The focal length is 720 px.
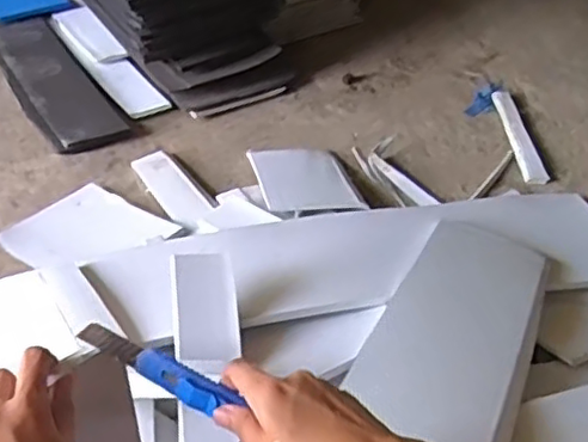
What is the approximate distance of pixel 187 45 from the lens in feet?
4.19

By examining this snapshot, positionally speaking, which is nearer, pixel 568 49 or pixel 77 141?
pixel 77 141

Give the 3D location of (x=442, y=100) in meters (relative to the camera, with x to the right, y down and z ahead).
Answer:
(0.290, -0.234, 1.391)

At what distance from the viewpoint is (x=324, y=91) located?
1.40m

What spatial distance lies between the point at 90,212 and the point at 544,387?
0.70 meters

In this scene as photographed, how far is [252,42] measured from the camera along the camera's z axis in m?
1.34

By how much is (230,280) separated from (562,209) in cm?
59.6

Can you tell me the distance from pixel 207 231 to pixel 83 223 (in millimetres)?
198

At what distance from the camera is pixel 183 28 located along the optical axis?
1.26 meters

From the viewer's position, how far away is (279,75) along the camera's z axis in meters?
1.37

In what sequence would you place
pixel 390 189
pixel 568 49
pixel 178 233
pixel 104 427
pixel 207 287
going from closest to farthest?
pixel 104 427, pixel 207 287, pixel 178 233, pixel 390 189, pixel 568 49

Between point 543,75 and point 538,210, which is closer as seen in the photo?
point 538,210

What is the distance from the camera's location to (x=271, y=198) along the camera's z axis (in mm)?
1113

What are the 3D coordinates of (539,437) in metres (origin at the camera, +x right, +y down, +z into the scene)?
(0.252, 0.222, 0.737)

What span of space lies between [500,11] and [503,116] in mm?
458

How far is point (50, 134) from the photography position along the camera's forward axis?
50.17 inches

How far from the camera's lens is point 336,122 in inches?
52.29

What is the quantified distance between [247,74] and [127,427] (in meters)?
0.94

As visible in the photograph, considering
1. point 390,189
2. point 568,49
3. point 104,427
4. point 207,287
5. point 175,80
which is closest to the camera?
point 104,427

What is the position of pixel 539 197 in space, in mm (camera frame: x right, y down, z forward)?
(387, -37, 1125)

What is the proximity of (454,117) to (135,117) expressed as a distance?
0.61m

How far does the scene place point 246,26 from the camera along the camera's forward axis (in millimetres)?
1326
